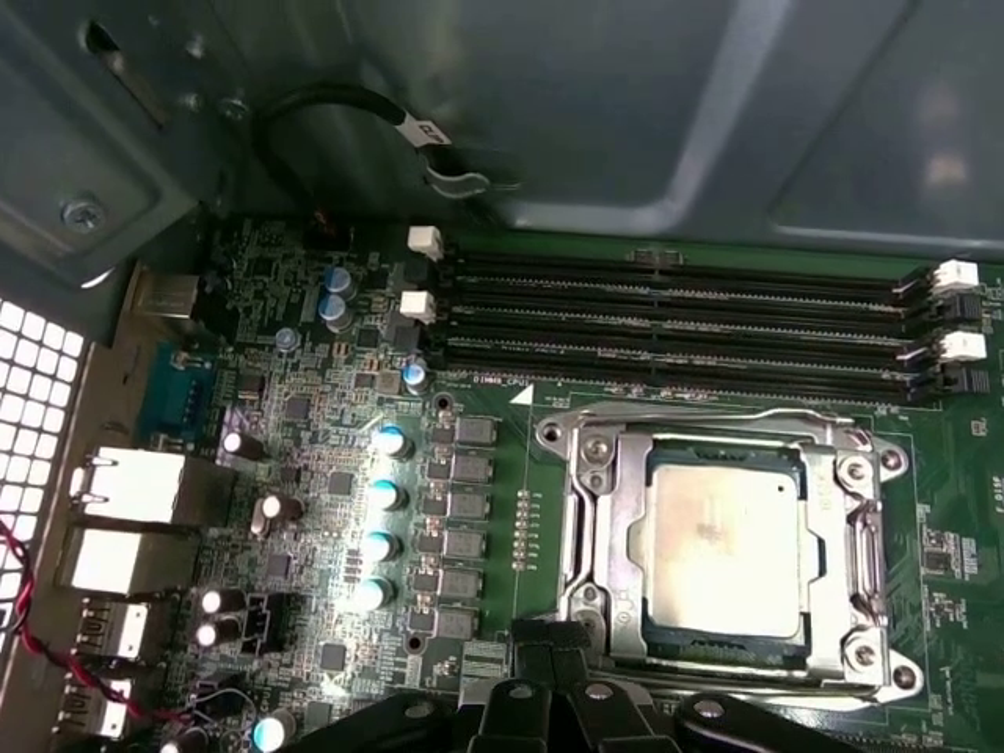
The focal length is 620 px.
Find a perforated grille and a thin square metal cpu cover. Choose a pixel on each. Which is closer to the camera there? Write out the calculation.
Perforated grille: at (40, 353), depth ≈ 13.8 cm
Thin square metal cpu cover: at (719, 560), depth ≈ 16.0 cm
Comparison: 13.8 < 16.0
Answer: perforated grille
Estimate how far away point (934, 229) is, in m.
0.18
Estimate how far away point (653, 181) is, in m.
0.17
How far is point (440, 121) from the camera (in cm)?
15.5
